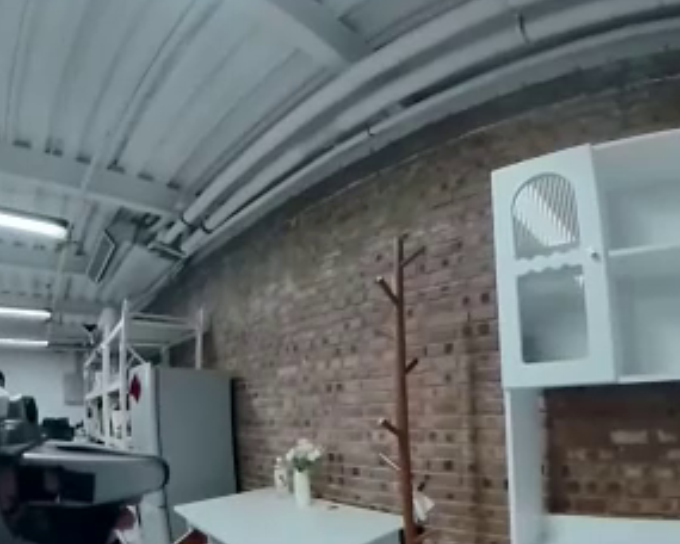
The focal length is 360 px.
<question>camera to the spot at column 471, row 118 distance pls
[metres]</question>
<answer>1.615 metres</answer>
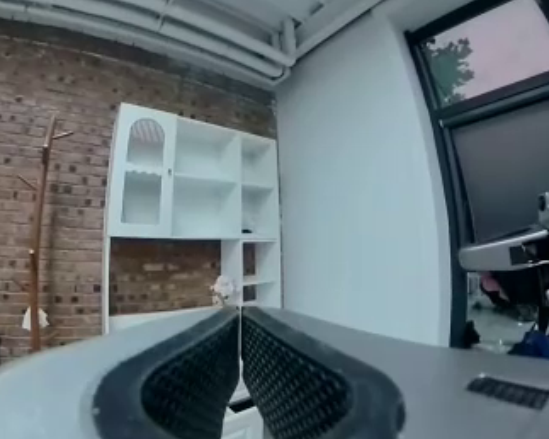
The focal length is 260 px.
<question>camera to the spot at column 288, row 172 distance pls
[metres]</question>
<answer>2.049 metres</answer>
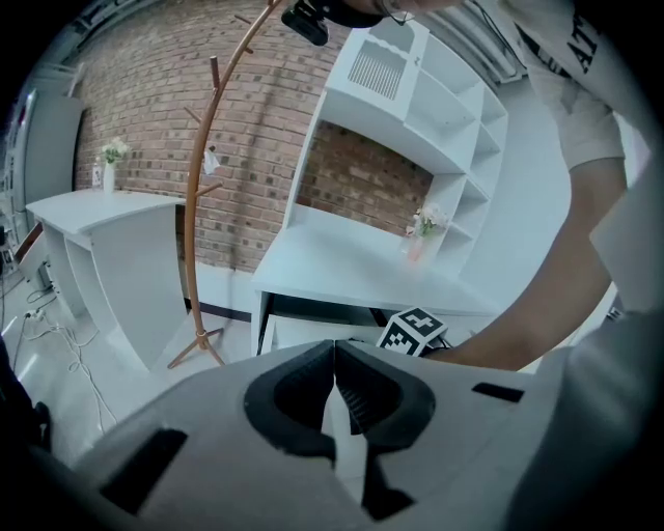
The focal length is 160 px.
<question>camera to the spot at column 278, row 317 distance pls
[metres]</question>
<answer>0.321 metres</answer>
